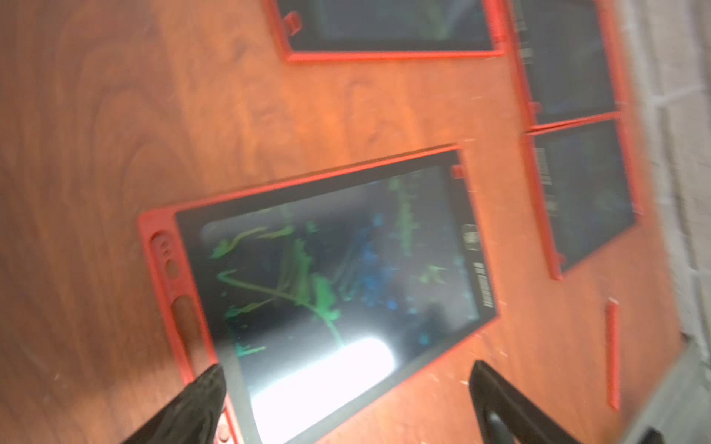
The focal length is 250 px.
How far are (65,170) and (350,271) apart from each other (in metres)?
0.143

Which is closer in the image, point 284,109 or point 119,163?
point 119,163

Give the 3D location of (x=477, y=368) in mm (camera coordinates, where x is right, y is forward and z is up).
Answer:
(46, 90, -47)

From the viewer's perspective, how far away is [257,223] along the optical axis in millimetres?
138

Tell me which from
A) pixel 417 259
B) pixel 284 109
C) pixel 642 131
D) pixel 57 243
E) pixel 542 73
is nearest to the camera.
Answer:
pixel 57 243

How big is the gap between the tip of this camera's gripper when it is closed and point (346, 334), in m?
0.061

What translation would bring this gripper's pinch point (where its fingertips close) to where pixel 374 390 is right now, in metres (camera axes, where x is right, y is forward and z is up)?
(0.015, 0.065, -0.047)

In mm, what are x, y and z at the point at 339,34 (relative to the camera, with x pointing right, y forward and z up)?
(-7, 165, 121)

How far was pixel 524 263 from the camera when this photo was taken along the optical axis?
232mm

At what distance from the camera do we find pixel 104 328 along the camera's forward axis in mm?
111

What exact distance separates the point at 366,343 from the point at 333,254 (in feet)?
0.190

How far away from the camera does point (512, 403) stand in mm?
72

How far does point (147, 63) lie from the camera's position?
123 mm

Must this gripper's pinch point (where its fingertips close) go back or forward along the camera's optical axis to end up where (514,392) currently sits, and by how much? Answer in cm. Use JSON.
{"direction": "back", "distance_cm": 1.9}

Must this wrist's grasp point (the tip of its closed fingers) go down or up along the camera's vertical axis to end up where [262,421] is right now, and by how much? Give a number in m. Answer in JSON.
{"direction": "down", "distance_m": 0.046}

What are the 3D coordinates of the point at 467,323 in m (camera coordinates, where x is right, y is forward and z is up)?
(0.092, 0.196, -0.070)

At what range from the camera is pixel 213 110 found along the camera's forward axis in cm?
13.3

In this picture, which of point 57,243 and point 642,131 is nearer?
point 57,243

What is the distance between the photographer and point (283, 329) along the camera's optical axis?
14.0 centimetres

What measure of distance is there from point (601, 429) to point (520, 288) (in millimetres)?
196

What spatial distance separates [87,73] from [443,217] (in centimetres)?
21.6

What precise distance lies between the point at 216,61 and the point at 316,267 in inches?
4.70

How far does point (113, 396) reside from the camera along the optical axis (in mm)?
111

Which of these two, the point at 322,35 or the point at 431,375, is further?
the point at 431,375

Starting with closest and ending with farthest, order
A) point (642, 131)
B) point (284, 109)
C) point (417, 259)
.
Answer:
point (284, 109) → point (417, 259) → point (642, 131)

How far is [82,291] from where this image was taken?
0.355 ft

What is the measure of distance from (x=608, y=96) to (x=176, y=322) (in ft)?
1.630
